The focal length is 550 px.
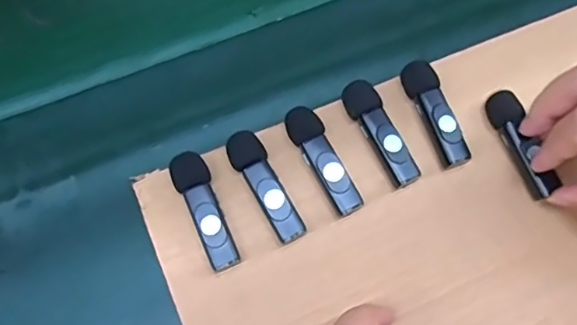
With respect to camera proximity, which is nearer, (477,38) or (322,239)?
(322,239)

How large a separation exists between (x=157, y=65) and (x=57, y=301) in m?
0.149

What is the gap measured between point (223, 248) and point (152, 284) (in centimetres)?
4.2

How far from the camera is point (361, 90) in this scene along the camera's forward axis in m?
0.315

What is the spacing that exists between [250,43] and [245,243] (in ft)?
0.432

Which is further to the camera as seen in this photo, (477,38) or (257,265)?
(477,38)

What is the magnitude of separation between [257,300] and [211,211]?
51 mm

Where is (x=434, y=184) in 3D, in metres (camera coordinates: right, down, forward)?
(0.082, 0.012, 0.310)

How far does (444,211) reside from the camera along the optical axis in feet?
0.998

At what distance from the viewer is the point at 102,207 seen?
29.9cm

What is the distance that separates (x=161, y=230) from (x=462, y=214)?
164mm

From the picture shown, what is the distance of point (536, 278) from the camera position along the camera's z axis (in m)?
0.291

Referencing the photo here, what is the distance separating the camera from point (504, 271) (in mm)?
292

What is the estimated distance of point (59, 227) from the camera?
0.295m

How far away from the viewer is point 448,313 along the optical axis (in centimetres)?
28.4

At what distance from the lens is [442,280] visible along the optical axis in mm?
290

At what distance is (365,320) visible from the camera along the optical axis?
250mm

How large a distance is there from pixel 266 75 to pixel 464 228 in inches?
5.69

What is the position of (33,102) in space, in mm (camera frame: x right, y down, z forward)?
(-150, -35, 325)

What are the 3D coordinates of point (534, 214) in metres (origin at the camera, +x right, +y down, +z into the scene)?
(0.135, 0.028, 0.304)

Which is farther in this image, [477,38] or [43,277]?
[477,38]
